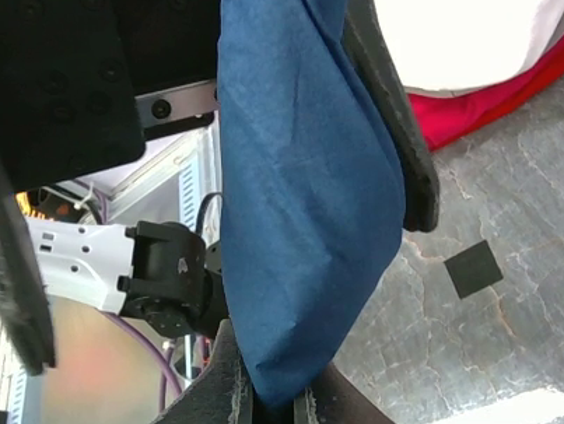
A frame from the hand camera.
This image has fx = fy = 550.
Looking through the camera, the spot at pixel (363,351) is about 17.8 in away.
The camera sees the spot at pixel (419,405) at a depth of 15.8 in.
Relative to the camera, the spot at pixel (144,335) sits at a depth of 25.7 in.
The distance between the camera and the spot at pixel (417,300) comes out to 17.4 in.
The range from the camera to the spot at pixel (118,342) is 27.0 in.
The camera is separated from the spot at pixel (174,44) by 6.2 in.
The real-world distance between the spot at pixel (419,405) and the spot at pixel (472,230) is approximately 5.7 in.
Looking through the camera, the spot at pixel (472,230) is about 17.2 in away.
